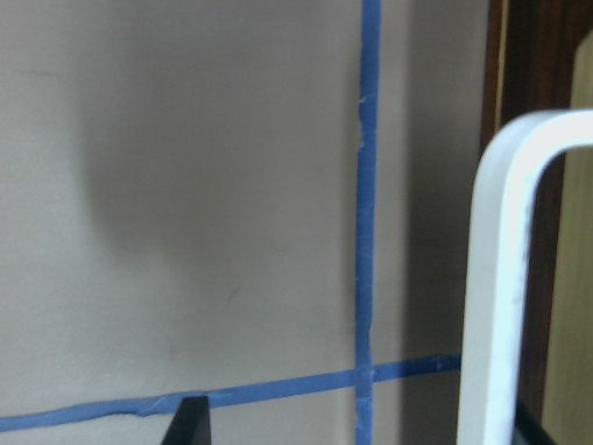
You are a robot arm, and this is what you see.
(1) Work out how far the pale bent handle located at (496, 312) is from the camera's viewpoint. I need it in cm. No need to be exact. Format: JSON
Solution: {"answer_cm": 14}
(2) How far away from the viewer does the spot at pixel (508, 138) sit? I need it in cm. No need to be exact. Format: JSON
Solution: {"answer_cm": 15}
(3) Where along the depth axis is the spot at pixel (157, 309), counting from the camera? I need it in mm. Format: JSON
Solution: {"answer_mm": 258}
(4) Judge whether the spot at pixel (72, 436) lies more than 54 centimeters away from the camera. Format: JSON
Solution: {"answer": false}
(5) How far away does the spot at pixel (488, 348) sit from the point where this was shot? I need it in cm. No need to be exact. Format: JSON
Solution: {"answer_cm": 14}
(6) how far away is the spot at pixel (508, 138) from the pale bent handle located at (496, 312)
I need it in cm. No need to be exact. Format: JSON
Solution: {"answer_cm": 5}
